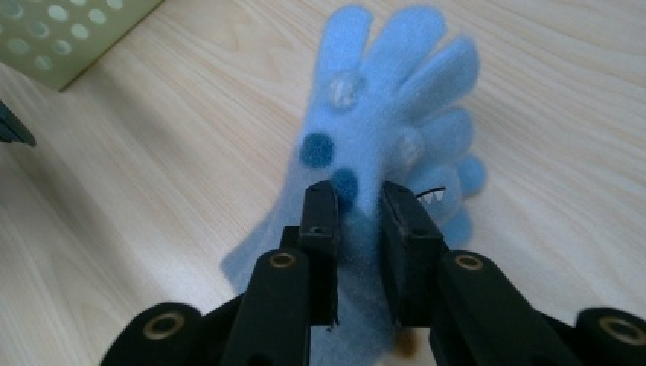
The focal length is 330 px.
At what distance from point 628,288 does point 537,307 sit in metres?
0.037

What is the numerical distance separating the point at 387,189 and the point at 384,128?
0.63 inches

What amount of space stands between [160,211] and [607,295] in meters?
0.221

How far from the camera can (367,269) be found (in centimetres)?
8.4

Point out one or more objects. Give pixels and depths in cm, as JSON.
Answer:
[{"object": "light blue glove", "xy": [381, 99], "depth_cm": 8.8}]

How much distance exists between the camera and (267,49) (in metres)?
0.213

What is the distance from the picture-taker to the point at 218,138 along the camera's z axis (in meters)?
0.199

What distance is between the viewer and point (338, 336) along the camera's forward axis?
0.080 meters

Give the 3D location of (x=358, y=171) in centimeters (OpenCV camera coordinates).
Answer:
(0.9, -0.3, 8.4)

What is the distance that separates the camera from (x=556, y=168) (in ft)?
0.518

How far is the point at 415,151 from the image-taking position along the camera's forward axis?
0.090 metres

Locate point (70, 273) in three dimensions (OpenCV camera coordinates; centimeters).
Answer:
(-14.4, 5.2, 18.8)

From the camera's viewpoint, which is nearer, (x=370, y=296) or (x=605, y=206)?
(x=370, y=296)

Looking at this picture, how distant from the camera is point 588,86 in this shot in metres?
0.167

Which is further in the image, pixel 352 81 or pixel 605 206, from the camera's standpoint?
pixel 605 206

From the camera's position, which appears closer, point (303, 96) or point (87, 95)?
point (303, 96)

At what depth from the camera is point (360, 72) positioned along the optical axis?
9.2 centimetres

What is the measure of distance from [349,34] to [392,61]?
1.5cm
